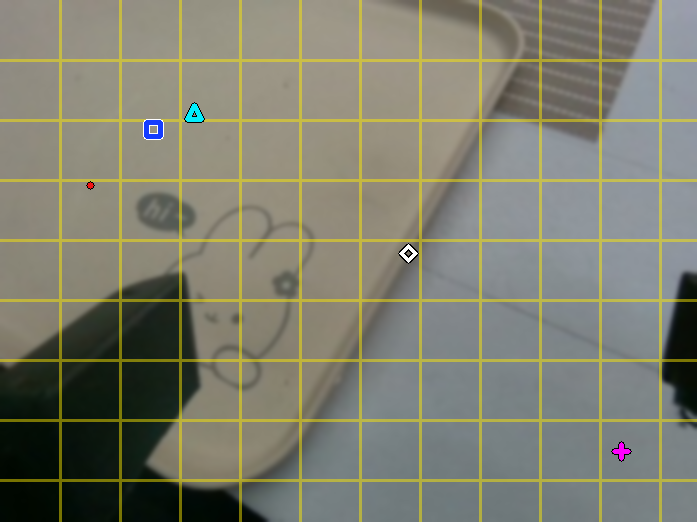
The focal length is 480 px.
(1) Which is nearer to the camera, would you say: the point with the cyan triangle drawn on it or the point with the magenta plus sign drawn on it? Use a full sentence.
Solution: Of the two, the point with the cyan triangle drawn on it and the point with the magenta plus sign drawn on it, the one nearest the camera is the point with the magenta plus sign drawn on it.
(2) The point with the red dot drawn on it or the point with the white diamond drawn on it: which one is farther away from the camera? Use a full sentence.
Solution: Of the point with the red dot drawn on it and the point with the white diamond drawn on it, the more remote from the camera is the point with the red dot drawn on it.
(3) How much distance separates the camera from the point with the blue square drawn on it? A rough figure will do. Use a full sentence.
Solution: The range from the camera to the point with the blue square drawn on it is 25 cm.
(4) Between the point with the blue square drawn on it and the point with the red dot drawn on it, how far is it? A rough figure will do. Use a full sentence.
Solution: distance from the point with the red dot drawn on it to the point with the blue square drawn on it is roughly 4 cm
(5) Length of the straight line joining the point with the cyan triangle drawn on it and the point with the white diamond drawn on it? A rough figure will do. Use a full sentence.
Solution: The segment joining the point with the cyan triangle drawn on it and the point with the white diamond drawn on it has a length of 15 cm.
